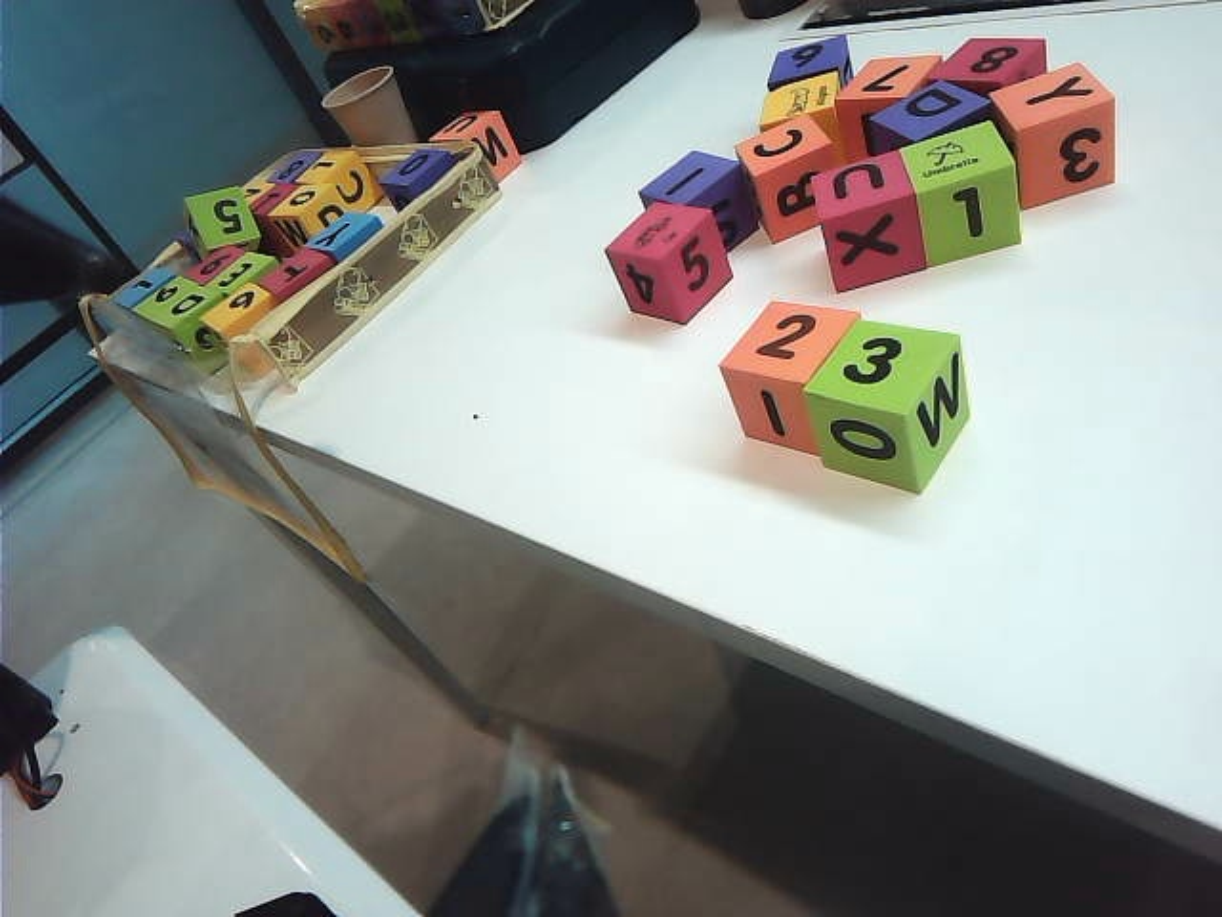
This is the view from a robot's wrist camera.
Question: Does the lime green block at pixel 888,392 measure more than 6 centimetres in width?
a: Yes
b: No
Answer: a

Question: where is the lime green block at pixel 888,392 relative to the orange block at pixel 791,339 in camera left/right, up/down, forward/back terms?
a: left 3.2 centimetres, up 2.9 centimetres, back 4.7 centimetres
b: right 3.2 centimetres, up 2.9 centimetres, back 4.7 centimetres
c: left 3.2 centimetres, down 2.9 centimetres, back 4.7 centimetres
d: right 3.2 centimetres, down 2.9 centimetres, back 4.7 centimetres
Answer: d

